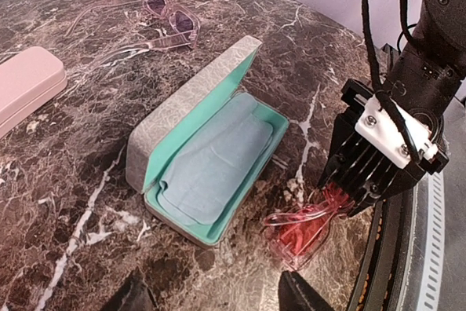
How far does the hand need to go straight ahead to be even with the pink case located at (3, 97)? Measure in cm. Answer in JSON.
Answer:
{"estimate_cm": 13.8}
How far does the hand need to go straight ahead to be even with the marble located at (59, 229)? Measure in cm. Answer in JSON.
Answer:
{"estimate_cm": 7.2}
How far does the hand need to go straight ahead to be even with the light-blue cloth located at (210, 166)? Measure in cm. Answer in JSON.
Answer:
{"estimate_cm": 14.3}
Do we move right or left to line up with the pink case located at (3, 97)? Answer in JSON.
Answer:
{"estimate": "left"}
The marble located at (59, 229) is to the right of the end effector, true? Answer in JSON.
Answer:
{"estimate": false}
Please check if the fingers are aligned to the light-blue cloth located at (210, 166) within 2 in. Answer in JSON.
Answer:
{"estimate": true}
